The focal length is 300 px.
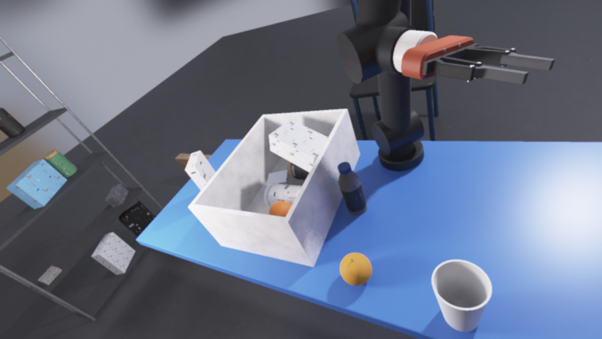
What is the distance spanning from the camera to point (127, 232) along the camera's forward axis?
2.212m

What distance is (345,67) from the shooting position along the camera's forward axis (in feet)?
1.896

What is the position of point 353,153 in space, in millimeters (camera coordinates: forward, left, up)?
(893, -155, 47)

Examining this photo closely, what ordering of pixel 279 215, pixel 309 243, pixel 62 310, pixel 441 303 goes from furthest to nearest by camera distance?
pixel 62 310 > pixel 279 215 > pixel 309 243 > pixel 441 303

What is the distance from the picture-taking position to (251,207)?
0.929 meters

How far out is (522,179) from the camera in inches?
27.01

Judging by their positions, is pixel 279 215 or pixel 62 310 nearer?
pixel 279 215

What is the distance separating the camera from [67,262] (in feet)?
5.315

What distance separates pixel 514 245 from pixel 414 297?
0.224m

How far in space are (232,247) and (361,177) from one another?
41.6 centimetres

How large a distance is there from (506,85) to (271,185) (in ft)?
6.325

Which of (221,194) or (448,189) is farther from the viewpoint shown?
(221,194)

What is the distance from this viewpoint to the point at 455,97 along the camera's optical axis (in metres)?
2.071

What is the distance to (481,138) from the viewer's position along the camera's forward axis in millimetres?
1711

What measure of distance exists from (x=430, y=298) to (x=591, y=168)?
465 mm

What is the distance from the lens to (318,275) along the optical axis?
2.239ft

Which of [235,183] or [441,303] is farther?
[235,183]

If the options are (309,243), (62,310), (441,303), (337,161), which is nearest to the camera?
(441,303)

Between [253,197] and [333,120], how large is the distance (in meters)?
0.347

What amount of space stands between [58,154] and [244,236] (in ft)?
4.880

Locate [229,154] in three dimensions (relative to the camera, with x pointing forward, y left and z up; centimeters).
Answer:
(122.4, 29.2, 6.2)

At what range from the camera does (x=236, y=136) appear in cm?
275.1

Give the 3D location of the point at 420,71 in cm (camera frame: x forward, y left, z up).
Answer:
(41.2, -16.5, 13.5)
